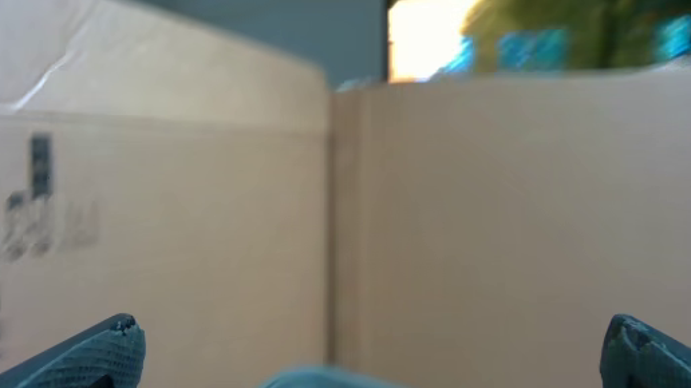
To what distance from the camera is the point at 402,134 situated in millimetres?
791

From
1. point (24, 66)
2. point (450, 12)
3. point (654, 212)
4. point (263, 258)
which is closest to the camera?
point (24, 66)

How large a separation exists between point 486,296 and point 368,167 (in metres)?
0.32

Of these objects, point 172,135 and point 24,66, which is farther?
point 172,135

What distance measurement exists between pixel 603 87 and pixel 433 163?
289mm

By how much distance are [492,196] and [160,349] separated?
54.1cm

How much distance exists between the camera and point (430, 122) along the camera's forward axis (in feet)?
2.47

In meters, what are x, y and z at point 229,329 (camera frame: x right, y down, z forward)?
(-0.180, 0.212, 0.692)

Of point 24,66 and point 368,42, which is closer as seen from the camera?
point 24,66

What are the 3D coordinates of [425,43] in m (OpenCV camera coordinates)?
(0.438, -0.826, 2.347)

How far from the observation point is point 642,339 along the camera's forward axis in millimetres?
76

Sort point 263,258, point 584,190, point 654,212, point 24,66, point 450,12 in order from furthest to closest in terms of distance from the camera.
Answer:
point 450,12 > point 263,258 > point 584,190 > point 654,212 > point 24,66

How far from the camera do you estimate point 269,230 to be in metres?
0.76

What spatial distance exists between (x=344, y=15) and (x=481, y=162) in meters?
1.94

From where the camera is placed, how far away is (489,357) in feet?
2.46

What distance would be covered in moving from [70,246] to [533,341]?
66.9cm

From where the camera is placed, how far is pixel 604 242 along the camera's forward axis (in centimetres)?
61.6

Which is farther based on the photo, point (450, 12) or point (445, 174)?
point (450, 12)

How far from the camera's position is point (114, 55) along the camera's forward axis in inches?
19.92

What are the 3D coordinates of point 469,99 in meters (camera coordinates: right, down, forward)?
(0.205, -0.156, 0.705)

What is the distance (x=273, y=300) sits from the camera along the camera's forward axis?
2.558 ft

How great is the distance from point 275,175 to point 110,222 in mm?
290

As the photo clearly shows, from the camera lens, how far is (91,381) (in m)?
0.08
